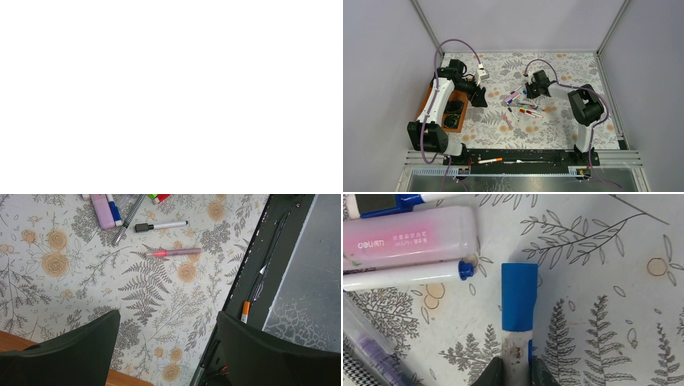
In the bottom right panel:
The slim white marker barrel seen at <516, 359> — depth?
(A) 13.9 centimetres
(B) 4.1 centimetres
(C) 7.5 centimetres
A
